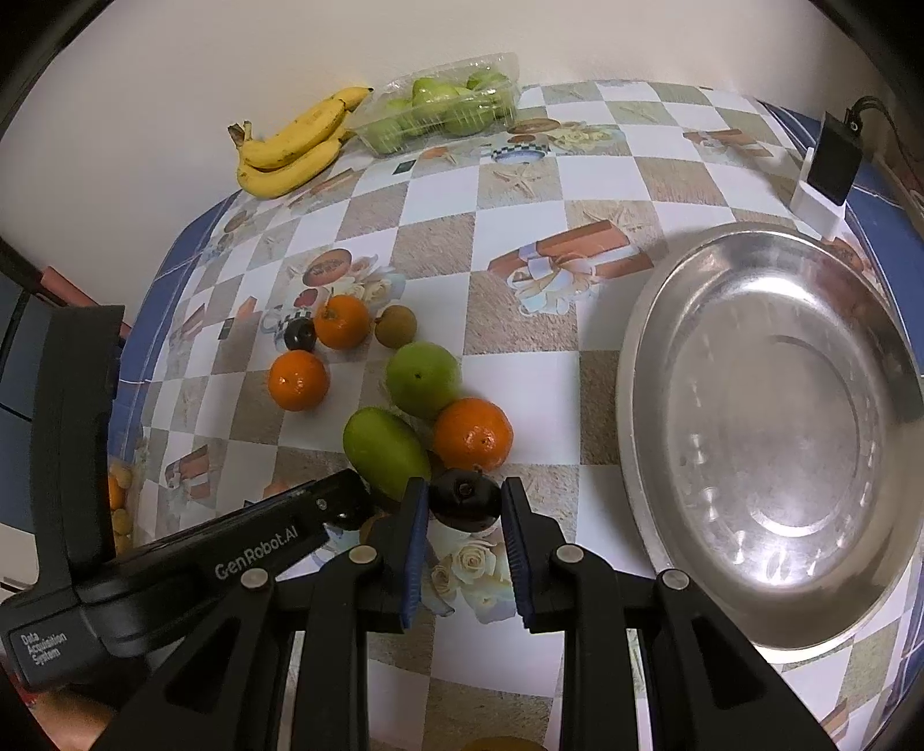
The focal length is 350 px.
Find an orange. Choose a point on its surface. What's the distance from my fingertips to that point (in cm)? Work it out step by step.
Where the fingertips would meet: pixel (463, 495), depth: about 12.9 cm
Orange: pixel (473, 432), depth: about 15.9 cm
Ahead = object depth - fingertip depth = 15.9 - 12.9 = 3.0 cm
Right of the fingertips: about 0.5 cm
Down from the fingertips: about -2.1 cm
Straight-line distance = sqrt(ahead^2 + right^2 + down^2) = sqrt(3.0^2 + 0.5^2 + (-2.1)^2) = 3.7 cm
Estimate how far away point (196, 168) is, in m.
0.416
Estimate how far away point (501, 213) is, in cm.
23.6
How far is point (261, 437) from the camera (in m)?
0.239
